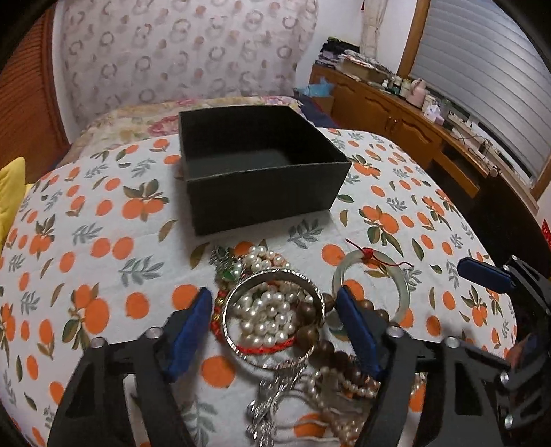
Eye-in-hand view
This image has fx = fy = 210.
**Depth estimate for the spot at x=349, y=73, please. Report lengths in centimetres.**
143.4 cm.

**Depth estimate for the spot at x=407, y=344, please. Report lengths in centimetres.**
6.0 cm.

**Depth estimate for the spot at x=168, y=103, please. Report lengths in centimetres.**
105.5 cm.

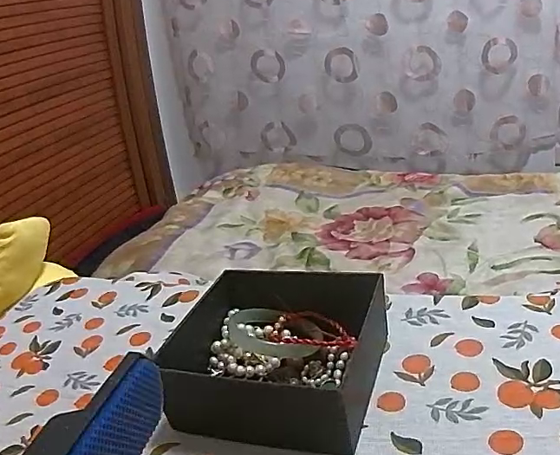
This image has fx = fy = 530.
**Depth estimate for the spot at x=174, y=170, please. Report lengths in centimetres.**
256.6 cm.

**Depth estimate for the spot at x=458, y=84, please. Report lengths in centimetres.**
202.4 cm.

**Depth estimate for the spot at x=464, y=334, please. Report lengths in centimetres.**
38.9 cm.

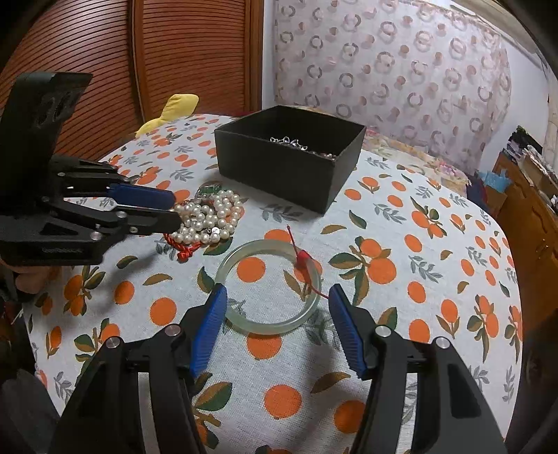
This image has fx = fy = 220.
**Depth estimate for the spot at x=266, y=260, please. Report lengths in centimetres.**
16.1 cm.

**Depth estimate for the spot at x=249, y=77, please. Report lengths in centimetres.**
107.5 cm.

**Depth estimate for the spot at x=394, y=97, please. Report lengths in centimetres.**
141.0 cm.

